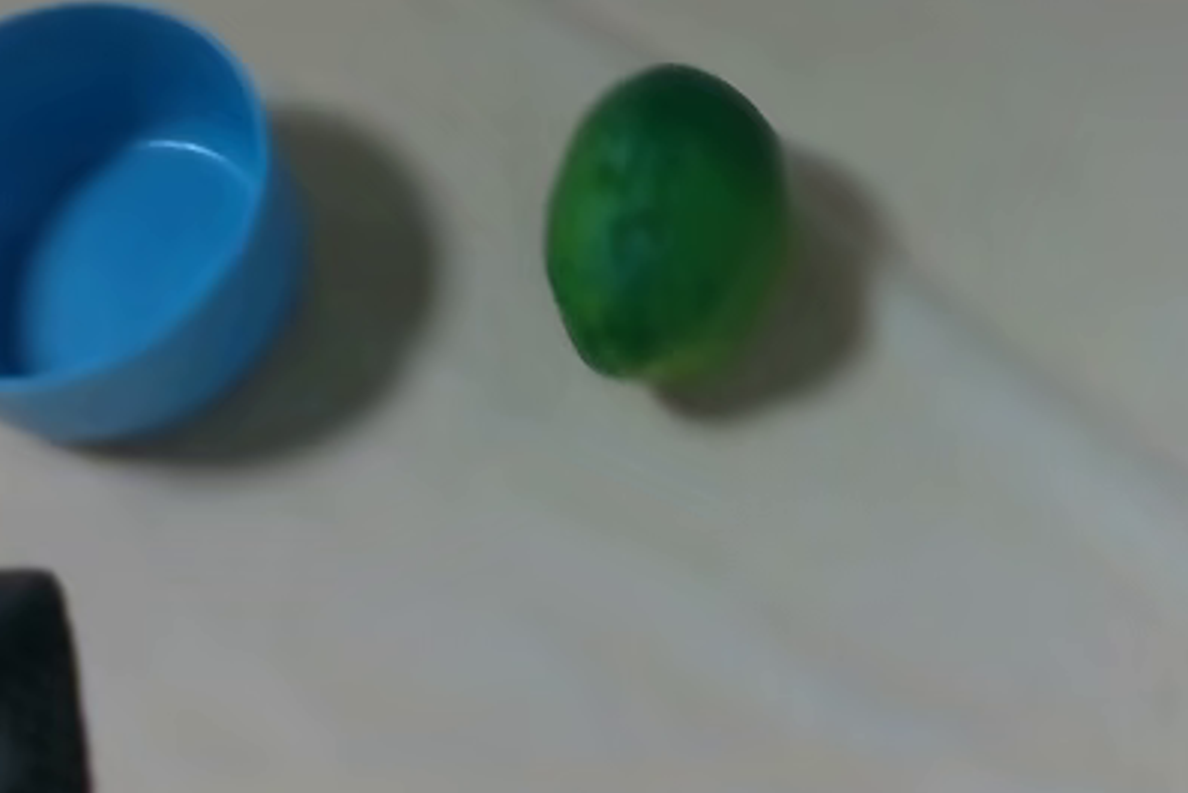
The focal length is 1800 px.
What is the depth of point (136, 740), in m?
0.448
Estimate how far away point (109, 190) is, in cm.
52.6
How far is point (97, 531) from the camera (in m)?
0.477
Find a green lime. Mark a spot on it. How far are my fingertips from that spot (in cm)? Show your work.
Where the fingertips would meet: pixel (784, 680), depth ≈ 12.0 cm
Green lime: pixel (665, 222), depth ≈ 43.2 cm
Ahead = object depth - fingertip depth = 43.2 - 12.0 = 31.2 cm
Right of the fingertips ≈ -1.6 cm
Down from the fingertips ≈ -3.0 cm
Total distance = √(ahead² + right² + down²) = √(31.2² + (-1.6)² + (-3.0)²) = 31.4 cm
